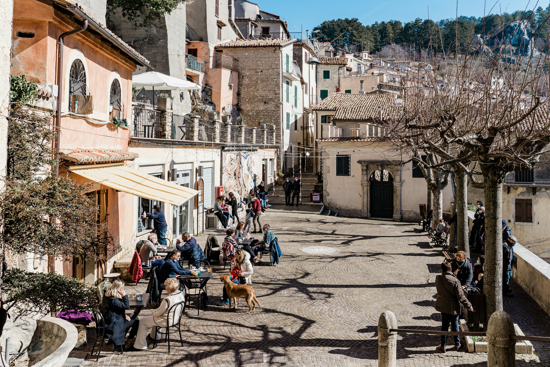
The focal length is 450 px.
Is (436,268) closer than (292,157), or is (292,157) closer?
(436,268)

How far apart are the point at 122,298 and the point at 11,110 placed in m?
3.30

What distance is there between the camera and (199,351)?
7.41m

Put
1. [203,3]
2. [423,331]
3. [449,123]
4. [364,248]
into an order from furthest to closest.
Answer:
[203,3] > [364,248] > [449,123] > [423,331]

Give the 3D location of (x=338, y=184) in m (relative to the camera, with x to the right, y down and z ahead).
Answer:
(4.12, 0.06, 28.91)

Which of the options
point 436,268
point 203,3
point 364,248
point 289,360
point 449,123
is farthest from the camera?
point 203,3

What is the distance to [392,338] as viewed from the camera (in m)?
6.18

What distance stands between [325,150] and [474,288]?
20.9 metres

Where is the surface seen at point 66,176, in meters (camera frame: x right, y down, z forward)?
(-4.19, -0.13, 8.95)

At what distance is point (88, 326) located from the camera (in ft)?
27.7

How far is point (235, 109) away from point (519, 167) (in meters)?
30.0

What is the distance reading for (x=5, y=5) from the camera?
599 centimetres

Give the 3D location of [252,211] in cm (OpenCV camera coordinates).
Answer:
(-95, 119, 1891)

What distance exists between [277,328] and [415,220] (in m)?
20.2

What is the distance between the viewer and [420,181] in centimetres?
2672

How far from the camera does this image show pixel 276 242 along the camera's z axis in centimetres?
1355

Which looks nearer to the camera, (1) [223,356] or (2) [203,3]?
(1) [223,356]

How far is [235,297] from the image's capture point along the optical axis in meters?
9.72

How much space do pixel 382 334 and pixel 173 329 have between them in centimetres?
404

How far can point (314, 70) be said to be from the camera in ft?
159

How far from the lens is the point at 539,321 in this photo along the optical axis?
8922mm

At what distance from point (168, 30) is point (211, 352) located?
25634 millimetres

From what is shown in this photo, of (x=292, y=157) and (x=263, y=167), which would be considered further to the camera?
(x=292, y=157)
